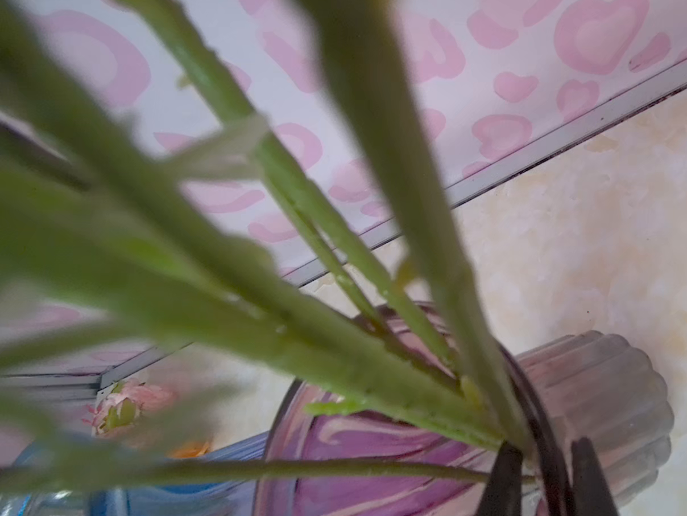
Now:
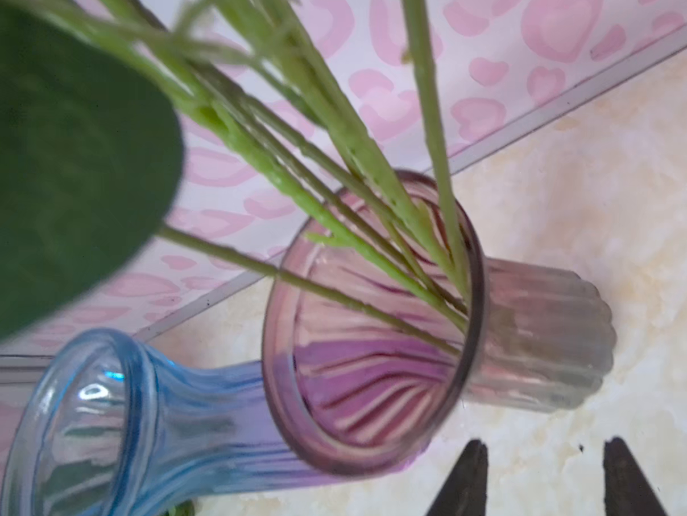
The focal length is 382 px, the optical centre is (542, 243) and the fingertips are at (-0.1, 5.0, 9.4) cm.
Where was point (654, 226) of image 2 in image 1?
out of view
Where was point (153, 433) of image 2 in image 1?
out of view
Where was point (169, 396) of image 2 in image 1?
out of view
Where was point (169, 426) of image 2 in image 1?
out of view
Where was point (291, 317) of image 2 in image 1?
[290, 488]
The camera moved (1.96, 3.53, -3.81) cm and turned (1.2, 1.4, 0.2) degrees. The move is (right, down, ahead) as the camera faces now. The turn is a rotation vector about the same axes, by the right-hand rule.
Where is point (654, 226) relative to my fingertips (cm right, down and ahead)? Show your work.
In image 1: out of view, so can't triangulate
Estimated depth ≈ 31.7 cm
Right of the camera = (x − centre x) × depth ÷ focal length = (654 − 542) × 31.7 ÷ 382 = 9.3 cm
Down from the camera = (y − centre y) × depth ÷ focal length = (226 − 243) × 31.7 ÷ 382 = -1.4 cm
From the fingertips = (right, down, depth) − fingertips = (9.3, -1.4, 31.7) − (-0.1, 5.0, 9.4) = (9.4, -6.4, 22.3) cm
Would the fingertips close on that exact spot? no
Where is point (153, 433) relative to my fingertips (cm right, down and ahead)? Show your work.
In image 1: out of view, so can't triangulate
Estimated depth ≈ 16.0 cm
Right of the camera ≈ -16.4 cm
Down from the camera ≈ 7.4 cm
From the fingertips = (right, down, depth) − fingertips = (-16.4, 7.4, 16.0) − (-0.1, 5.0, 9.4) = (-16.3, 2.4, 6.6) cm
Would the fingertips close on that exact spot? no
